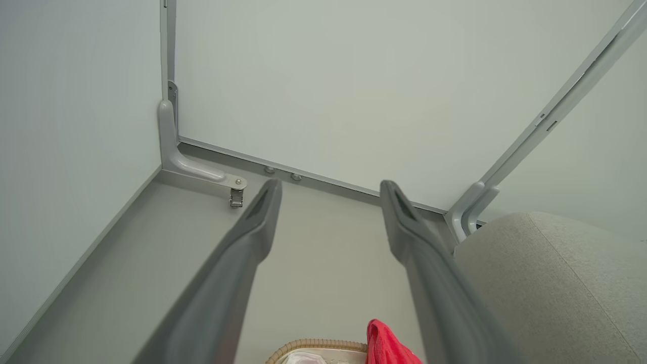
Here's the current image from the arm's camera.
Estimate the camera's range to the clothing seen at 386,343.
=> Maybe 14.7 inches.
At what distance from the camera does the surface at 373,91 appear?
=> Its depth is about 25.6 inches.
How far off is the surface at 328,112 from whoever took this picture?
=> 27.3 inches or so.
